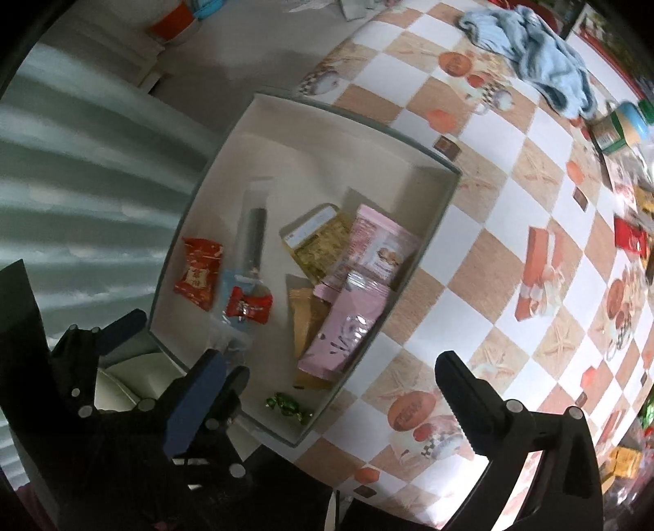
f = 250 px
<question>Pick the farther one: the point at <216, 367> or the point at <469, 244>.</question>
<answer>the point at <469, 244></answer>
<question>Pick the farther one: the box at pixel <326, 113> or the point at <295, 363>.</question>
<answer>the point at <295, 363></answer>
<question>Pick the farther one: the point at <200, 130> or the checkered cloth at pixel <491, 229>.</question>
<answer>the point at <200, 130></answer>
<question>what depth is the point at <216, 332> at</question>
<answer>21.8 cm</answer>
